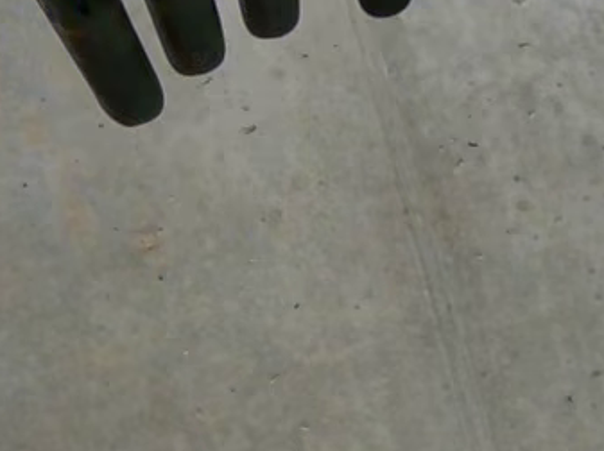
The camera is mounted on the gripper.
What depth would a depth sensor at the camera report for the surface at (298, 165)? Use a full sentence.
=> The surface at (298, 165) sits 677mm from the camera.
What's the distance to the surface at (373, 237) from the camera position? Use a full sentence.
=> The camera depth at the surface at (373, 237) is 673mm.
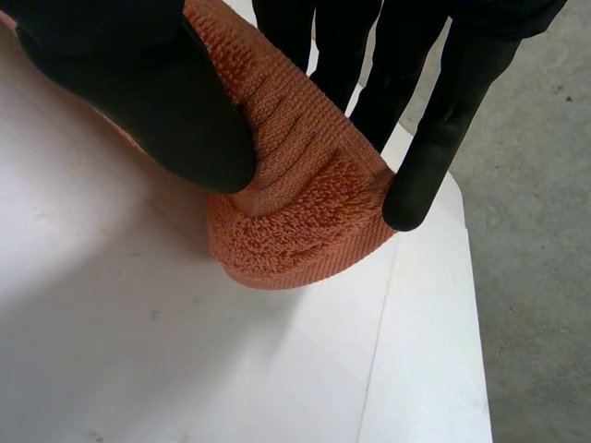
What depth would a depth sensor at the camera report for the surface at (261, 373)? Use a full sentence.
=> The surface at (261, 373) sits 190mm from the camera.
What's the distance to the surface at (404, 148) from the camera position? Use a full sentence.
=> The camera depth at the surface at (404, 148) is 598mm.
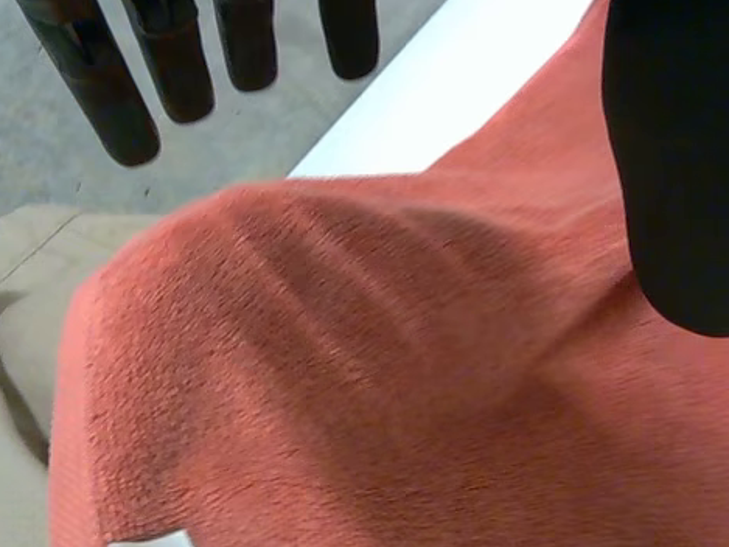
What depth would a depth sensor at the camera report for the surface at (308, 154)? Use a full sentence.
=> The surface at (308, 154) sits 698mm from the camera.
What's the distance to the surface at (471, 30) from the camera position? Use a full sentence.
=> The camera depth at the surface at (471, 30) is 594mm.
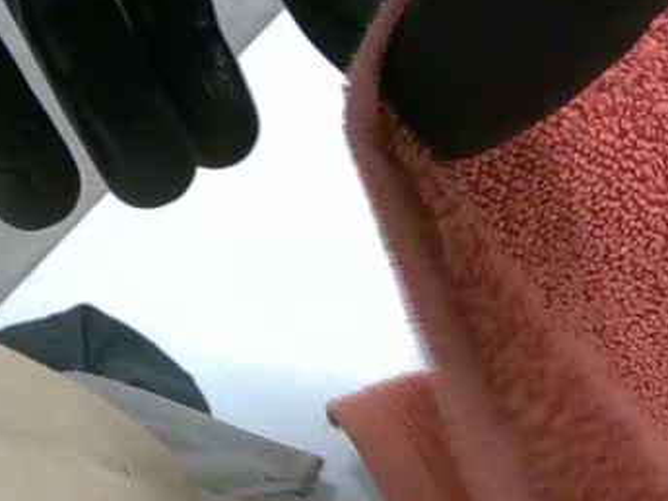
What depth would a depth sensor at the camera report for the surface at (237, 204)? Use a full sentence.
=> The surface at (237, 204) sits 504mm from the camera.
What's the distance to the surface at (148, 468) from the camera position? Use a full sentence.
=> The camera depth at the surface at (148, 468) is 208mm.
